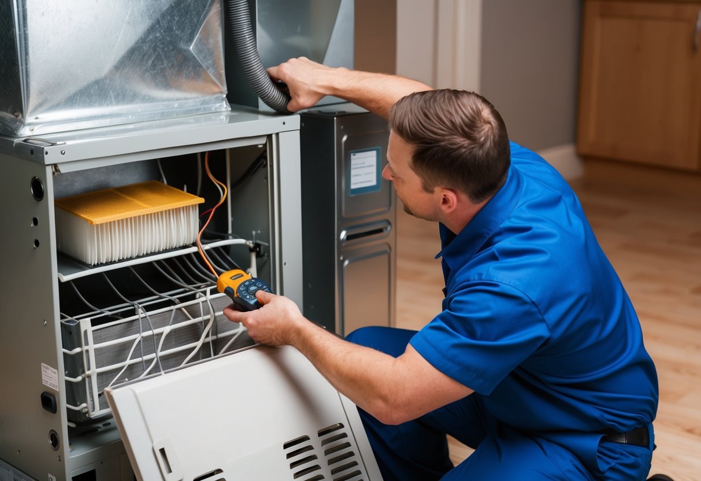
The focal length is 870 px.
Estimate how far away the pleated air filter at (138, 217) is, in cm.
143.3
